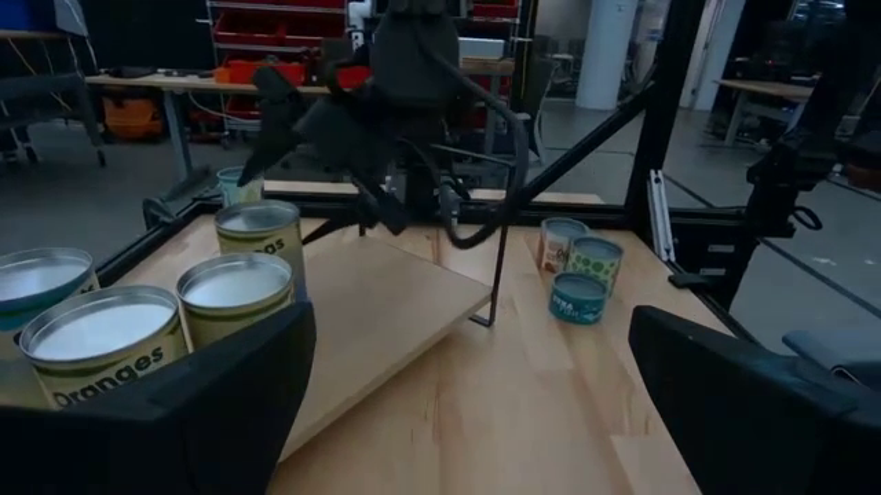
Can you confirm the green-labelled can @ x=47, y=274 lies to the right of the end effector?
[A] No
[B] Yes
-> [A]
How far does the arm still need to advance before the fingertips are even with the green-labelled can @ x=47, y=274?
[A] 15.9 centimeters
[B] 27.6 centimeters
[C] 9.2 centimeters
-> [A]
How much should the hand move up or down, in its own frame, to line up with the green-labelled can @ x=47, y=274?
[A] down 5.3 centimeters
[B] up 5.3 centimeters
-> [A]
